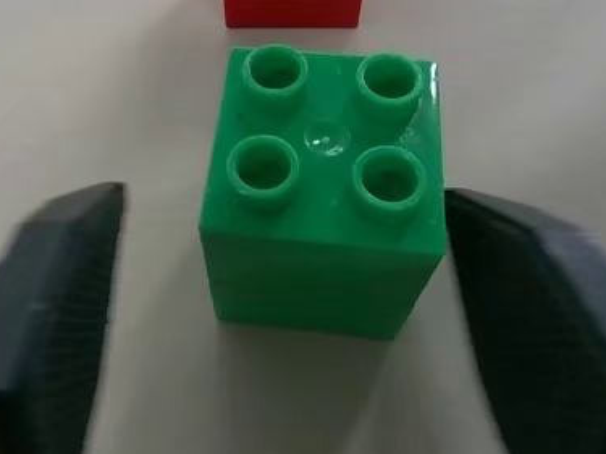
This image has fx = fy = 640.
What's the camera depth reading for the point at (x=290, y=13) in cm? approximately 14.7 centimetres
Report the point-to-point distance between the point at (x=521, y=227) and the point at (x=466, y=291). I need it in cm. approximately 1.9 centimetres
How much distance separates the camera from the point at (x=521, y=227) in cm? approximately 8.5 centimetres
